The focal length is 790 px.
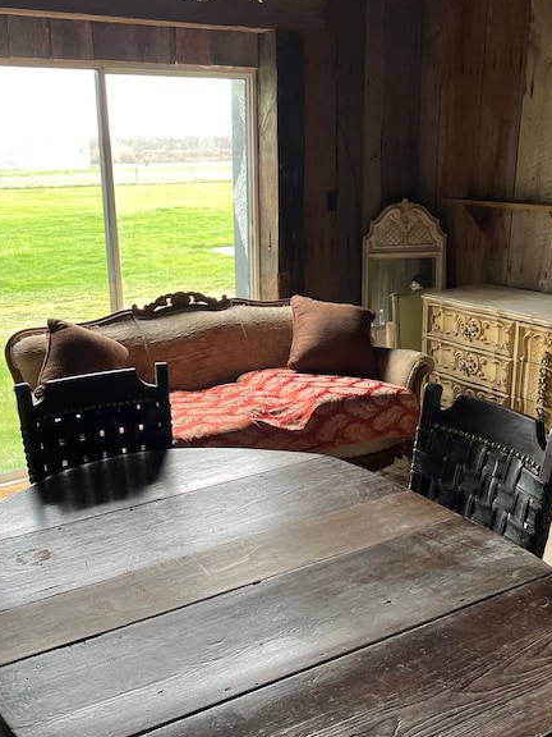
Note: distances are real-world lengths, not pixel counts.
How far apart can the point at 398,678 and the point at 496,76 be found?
411cm

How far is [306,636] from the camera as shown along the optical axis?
4.51 feet

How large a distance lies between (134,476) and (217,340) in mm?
1867

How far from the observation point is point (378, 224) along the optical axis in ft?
16.0

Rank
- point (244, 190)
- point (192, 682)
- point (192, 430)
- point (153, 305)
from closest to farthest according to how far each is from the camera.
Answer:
point (192, 682)
point (192, 430)
point (153, 305)
point (244, 190)

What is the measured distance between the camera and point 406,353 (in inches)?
155

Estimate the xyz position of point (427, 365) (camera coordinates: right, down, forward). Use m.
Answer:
(0.73, -0.01, 3.89)

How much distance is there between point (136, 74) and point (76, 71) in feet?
1.06

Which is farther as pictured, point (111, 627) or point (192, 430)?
point (192, 430)

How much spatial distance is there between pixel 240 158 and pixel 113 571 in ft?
11.3

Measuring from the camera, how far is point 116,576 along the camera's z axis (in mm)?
1591

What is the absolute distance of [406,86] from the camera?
194 inches

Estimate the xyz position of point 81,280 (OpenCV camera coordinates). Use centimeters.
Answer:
(-104, -46, 419)

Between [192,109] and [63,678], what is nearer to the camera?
[63,678]

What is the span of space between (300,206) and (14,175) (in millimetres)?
1599

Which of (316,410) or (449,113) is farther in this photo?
(449,113)

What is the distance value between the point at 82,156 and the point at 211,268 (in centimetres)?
100

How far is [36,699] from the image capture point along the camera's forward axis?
3.95 ft

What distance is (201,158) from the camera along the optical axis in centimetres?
450

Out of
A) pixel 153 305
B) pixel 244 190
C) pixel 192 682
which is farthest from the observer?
pixel 244 190

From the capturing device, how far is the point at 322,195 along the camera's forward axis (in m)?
4.74

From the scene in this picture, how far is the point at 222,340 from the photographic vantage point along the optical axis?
3.99m

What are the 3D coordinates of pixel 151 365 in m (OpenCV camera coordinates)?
(-0.59, -0.01, 3.70)
